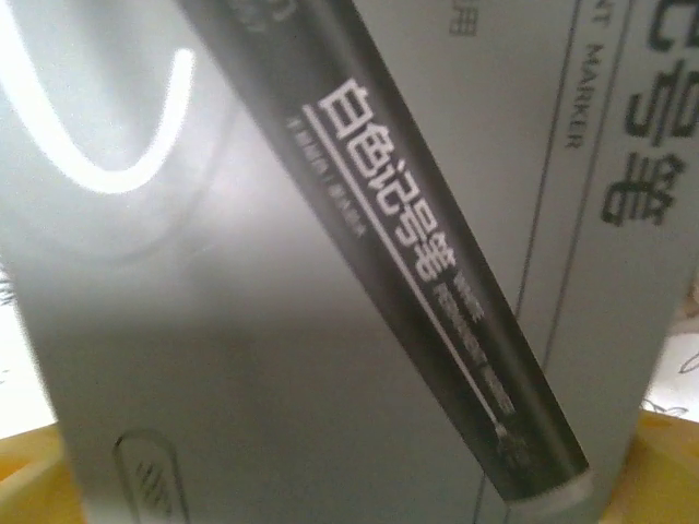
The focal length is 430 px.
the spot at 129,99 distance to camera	4.2 centimetres
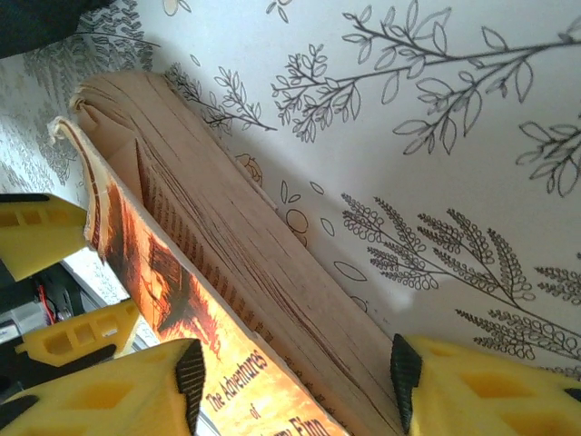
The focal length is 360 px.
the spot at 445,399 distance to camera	6.3 centimetres
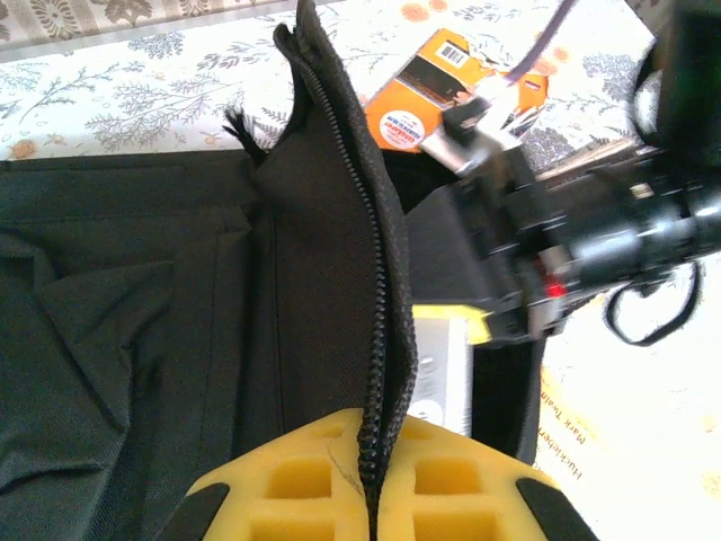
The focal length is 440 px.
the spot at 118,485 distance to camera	28.4 centimetres
